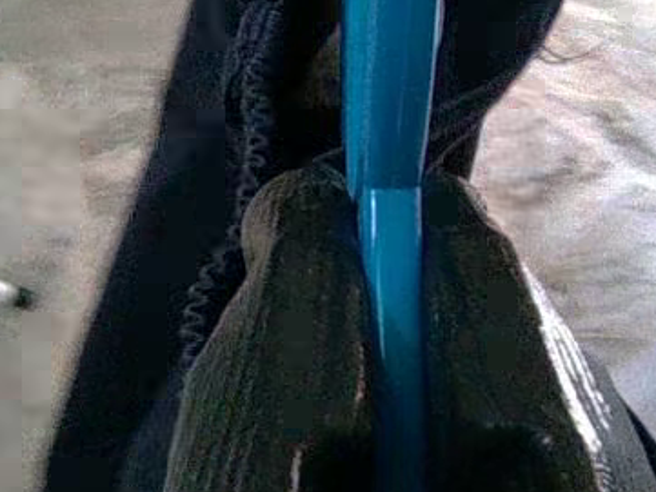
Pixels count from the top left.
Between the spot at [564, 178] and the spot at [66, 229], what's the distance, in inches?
~32.9 in
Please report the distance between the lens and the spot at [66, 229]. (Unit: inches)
~41.2 in
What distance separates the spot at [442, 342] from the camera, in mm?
~64 mm
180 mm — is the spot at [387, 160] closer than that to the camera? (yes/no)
Yes
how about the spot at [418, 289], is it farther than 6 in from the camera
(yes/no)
No
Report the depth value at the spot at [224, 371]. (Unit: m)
~0.062 m
